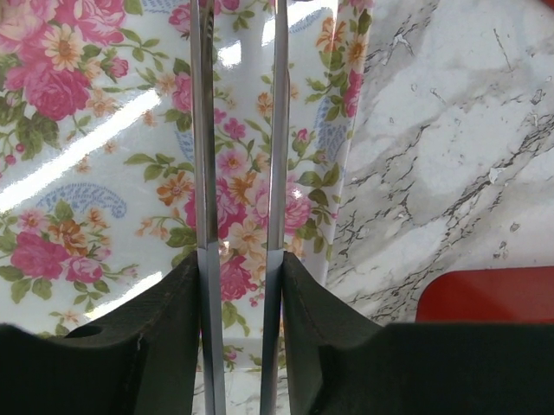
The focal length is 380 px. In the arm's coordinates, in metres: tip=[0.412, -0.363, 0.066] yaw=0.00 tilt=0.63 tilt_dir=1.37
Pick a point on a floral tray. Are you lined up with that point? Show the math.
Floral tray: at (41, 181)
Where the gripper would land if lowered straight down: (233, 229)
Offset right in the picture ≈ -0.086 m
Offset up in the picture ≈ 0.027 m
Picture right, in the arm's axes = (cos(yaw), sin(yaw)) = (cos(0.00), sin(0.00)) = (1.000, 0.000)
Picture up, in the arm's axes = (-sin(yaw), cos(yaw)) = (0.000, 1.000)
Move = offset right × picture right + offset up × picture up = -0.086 × (1.000, 0.000) + 0.027 × (0.000, 1.000) = (-0.086, 0.027) m
New position = tip + move = (0.412, -0.363) + (-0.086, 0.027) = (0.326, -0.336) m
Length of the move = √((-0.086)² + 0.027²) = 0.090 m
Lined up (within 0.02 m)? 0.090 ≥ 0.02, so no
